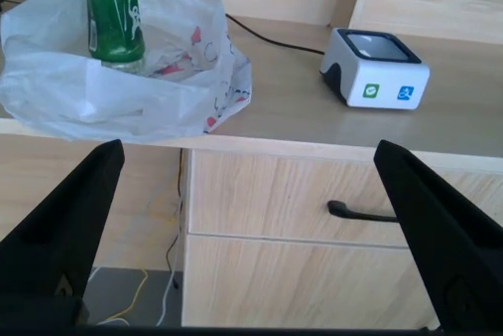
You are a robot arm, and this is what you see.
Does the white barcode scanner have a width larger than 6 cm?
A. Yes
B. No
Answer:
A.
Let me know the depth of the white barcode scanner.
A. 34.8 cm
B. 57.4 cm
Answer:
A.
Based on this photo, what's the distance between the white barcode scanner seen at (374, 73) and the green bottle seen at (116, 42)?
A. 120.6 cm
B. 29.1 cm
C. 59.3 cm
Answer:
B.
